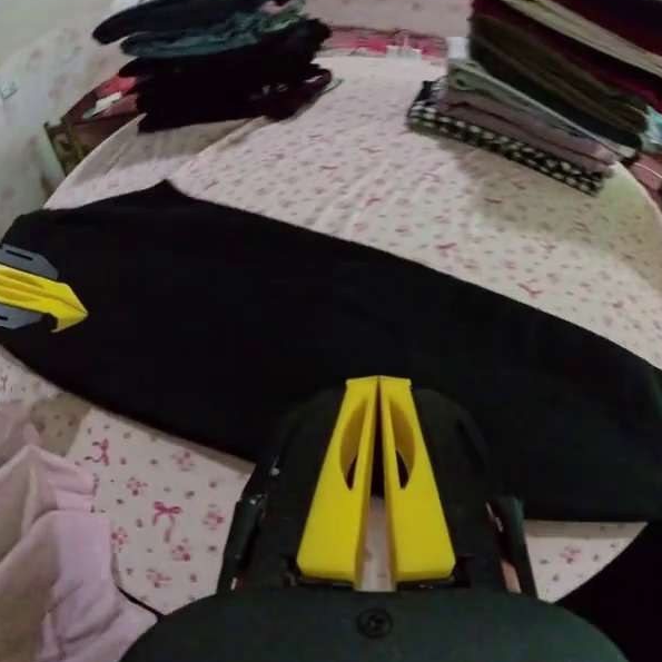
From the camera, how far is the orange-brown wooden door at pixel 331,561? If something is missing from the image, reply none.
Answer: none
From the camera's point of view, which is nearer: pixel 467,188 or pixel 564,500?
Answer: Pixel 564,500.
